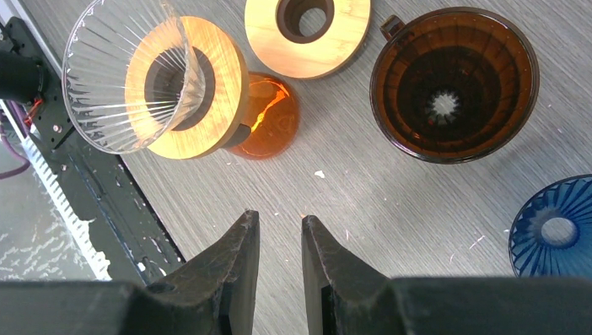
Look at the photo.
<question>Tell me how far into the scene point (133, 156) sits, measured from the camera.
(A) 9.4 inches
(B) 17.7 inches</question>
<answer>B</answer>
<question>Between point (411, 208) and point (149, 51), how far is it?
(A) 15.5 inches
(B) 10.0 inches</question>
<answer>B</answer>
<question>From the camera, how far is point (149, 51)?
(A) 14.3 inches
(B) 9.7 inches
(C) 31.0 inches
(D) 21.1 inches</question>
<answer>B</answer>
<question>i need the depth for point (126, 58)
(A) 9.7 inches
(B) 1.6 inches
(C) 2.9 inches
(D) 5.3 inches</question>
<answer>A</answer>
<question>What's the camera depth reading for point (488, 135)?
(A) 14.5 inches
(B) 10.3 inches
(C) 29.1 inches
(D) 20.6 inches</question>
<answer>B</answer>
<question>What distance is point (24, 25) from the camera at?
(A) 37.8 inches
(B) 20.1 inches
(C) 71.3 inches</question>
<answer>B</answer>
